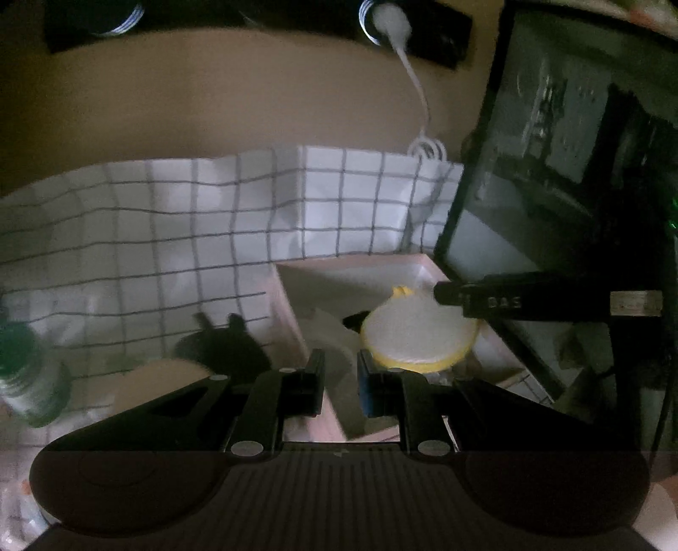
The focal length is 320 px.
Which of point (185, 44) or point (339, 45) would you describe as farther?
point (339, 45)

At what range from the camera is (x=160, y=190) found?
0.275 meters

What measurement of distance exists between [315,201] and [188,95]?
199 mm

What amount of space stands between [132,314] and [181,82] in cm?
24.3

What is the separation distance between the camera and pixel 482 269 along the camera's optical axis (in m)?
0.386

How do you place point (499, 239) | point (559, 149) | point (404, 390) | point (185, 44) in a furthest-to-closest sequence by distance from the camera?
point (499, 239)
point (559, 149)
point (185, 44)
point (404, 390)

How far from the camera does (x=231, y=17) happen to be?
0.215 meters

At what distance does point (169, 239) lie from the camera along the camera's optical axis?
314mm

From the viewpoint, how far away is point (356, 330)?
33.8 cm

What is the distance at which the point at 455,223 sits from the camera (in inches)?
16.31

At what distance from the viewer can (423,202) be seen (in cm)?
40.9

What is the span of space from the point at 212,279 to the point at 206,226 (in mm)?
62

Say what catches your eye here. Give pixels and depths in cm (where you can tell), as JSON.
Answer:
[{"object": "checked cloth", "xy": [212, 237], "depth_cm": 34.2}, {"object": "green cap", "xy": [15, 346]}, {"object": "round yellow sponge", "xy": [418, 335]}]

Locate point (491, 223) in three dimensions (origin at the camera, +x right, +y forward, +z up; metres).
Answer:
(0.186, 0.362, 0.071)

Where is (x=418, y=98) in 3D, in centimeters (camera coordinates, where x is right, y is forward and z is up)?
(10.0, 36.1, 23.7)

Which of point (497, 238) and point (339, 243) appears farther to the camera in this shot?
point (339, 243)

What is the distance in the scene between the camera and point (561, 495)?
0.118 feet

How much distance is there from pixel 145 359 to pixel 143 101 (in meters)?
0.261
